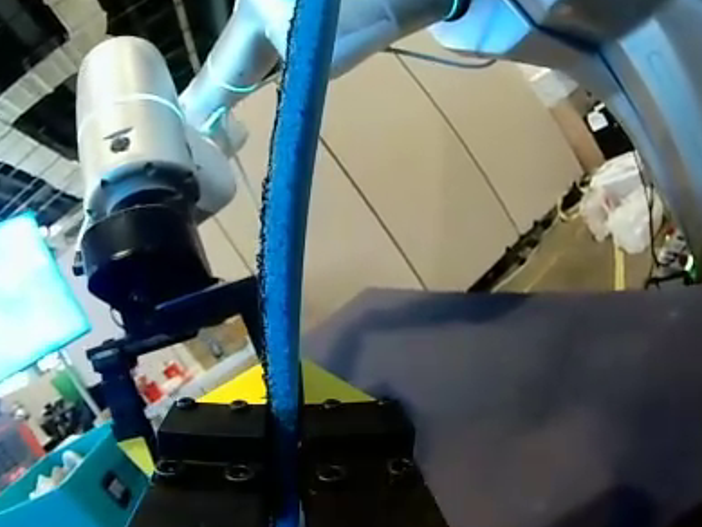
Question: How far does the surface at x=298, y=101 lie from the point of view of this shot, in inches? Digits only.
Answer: 3

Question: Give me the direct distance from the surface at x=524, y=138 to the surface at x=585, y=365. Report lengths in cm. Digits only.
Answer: 267

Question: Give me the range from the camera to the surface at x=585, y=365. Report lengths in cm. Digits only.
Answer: 29

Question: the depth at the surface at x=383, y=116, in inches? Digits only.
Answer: 91

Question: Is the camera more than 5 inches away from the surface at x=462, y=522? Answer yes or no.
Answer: Yes.

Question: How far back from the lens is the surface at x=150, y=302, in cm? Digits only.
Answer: 21

